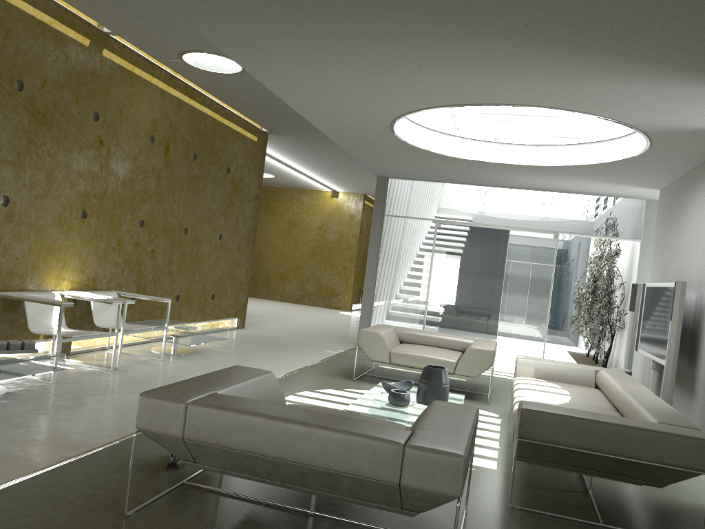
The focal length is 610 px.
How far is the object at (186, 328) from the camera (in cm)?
706.8
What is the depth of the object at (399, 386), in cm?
526.5
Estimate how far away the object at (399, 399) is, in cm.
486.9
